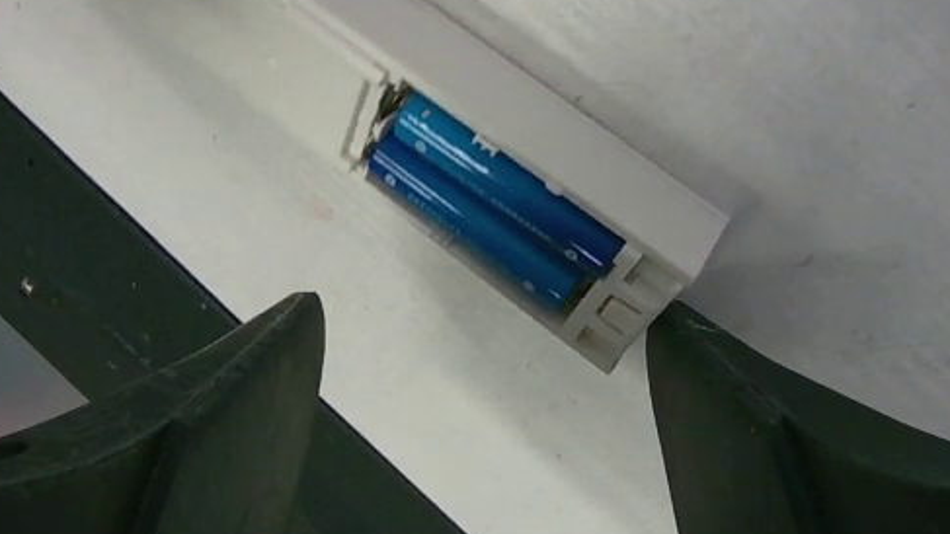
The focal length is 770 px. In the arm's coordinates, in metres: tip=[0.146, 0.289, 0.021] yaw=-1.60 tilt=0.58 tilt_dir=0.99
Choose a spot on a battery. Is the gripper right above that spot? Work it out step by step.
Battery: at (426, 127)
Going straight down, the gripper lands at: (526, 265)
Offset right in the image ≈ -0.009 m
Offset up in the image ≈ 0.039 m
Image right, in the arm's axes = (cos(yaw), sin(yaw)) = (cos(-1.60), sin(-1.60)) = (-0.029, -1.000)
Image up, in the arm's axes = (-sin(yaw), cos(yaw)) = (1.000, -0.029)
Move = offset right × image right + offset up × image up = -0.009 × (-0.029, -1.000) + 0.039 × (1.000, -0.029) = (0.039, 0.008) m
Goal = tip + move = (0.146, 0.289) + (0.039, 0.008) = (0.185, 0.297) m
Distance to move = √(0.039² + 0.008²) = 0.040 m
Lined up (within 0.02 m)? 0.040 ≥ 0.02, so no
